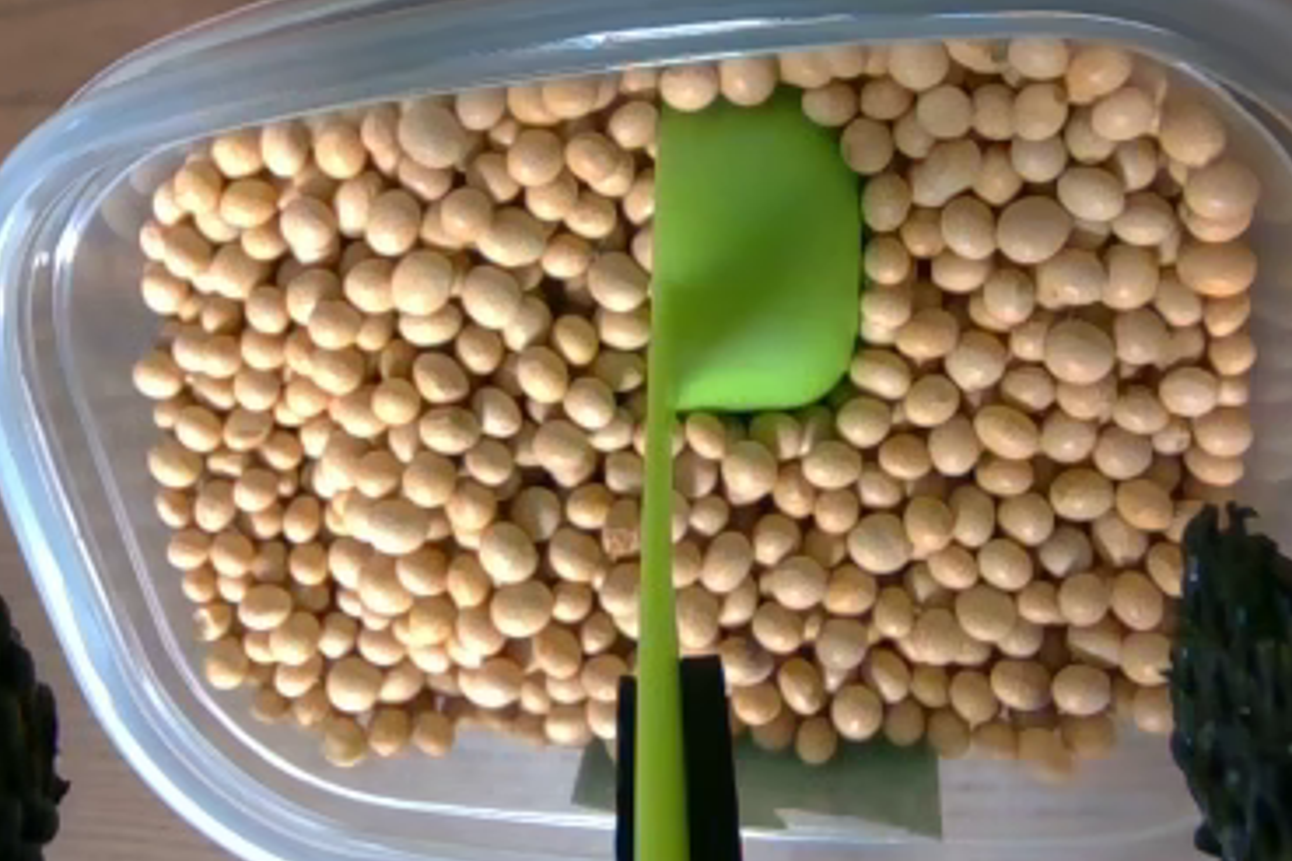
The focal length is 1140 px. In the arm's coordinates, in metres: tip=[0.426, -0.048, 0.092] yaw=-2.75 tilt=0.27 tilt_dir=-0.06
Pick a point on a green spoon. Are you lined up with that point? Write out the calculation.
Green spoon: at (754, 337)
Where the gripper would land: (668, 422)
Gap right in the image ~ 0.010 m
Gap up in the image ~ 0.013 m
Image right, in the arm's axes = (cos(yaw), sin(yaw)) = (cos(-2.75), sin(-2.75)) = (-0.924, -0.382)
Image up, in the arm's axes = (-sin(yaw), cos(yaw)) = (0.382, -0.924)
Move = gap right * image right + gap up * image up = 0.010 * (-0.924, -0.382) + 0.013 * (0.382, -0.924) = (-0.004, -0.016) m
Target = tip + move = (0.426, -0.048) + (-0.004, -0.016) = (0.422, -0.064) m
Length of the move = sqrt((-0.004)**2 + (-0.016)**2) = 0.016 m
Lined up (within 0.02 m)? 0.016 < 0.02, so yes
